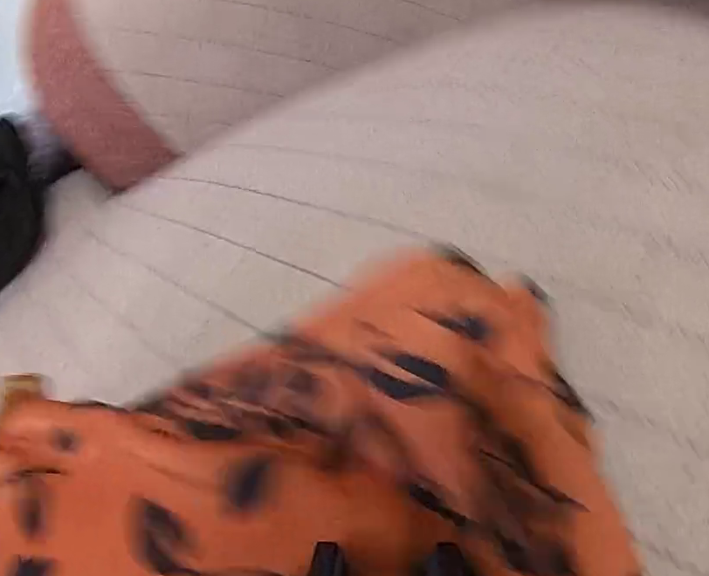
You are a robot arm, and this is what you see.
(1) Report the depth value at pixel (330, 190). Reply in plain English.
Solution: The range from the camera to pixel (330, 190) is 12.0 inches.
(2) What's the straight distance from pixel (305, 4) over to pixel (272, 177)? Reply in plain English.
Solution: The Euclidean distance from pixel (305, 4) to pixel (272, 177) measures 4.7 inches.
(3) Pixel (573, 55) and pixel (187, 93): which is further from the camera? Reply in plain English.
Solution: Of pixel (573, 55) and pixel (187, 93), the one farther from the camera is pixel (187, 93).
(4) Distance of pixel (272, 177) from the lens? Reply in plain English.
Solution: As far as I can tell, pixel (272, 177) is 13.3 inches from the camera.
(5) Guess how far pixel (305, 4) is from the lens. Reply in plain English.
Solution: The estimated depth of pixel (305, 4) from the camera is 12.5 inches.
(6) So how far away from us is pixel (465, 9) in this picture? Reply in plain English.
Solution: The scene depth at pixel (465, 9) is 12.6 inches.
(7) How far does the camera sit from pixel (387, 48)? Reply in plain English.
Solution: Pixel (387, 48) has a depth from the camera of 13.3 inches.
